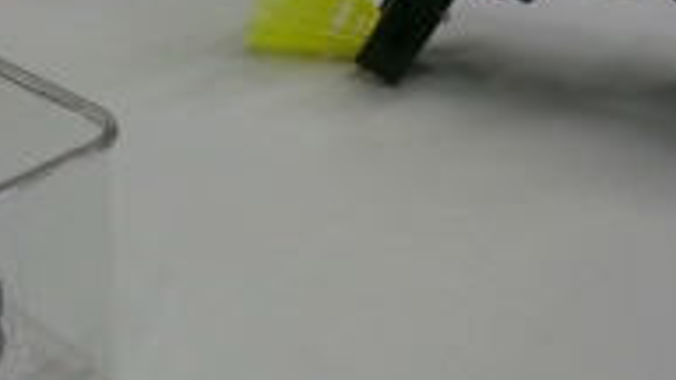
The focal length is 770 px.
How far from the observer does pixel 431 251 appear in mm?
263

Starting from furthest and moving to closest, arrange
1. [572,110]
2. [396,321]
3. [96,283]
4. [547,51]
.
1. [547,51]
2. [572,110]
3. [396,321]
4. [96,283]

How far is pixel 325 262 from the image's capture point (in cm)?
24.9

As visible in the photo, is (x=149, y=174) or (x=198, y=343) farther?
(x=149, y=174)

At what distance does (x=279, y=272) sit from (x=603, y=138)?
0.184 m

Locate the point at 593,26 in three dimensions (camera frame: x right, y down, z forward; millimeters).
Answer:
(153, -99, 483)

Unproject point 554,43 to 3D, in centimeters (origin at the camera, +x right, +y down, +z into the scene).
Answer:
(12.2, -8.3, 45.1)

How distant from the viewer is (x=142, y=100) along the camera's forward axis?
12.93 inches

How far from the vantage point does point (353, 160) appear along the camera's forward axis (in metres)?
0.308

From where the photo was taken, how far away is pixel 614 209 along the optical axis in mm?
305

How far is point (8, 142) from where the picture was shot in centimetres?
17.3

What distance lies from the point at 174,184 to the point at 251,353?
88 mm

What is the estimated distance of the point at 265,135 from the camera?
1.033ft

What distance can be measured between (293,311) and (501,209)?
0.338ft

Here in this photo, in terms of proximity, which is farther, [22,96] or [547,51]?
[547,51]

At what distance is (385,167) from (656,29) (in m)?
0.270

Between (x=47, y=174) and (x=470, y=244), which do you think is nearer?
(x=47, y=174)

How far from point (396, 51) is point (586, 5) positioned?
21.3cm

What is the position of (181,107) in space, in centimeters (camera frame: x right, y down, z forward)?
(-6.8, -3.6, 32.7)

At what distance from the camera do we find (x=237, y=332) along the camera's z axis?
0.707 ft

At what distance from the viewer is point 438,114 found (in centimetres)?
35.3

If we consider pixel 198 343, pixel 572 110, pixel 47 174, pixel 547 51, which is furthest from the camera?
pixel 547 51

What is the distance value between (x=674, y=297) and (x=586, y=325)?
40 mm
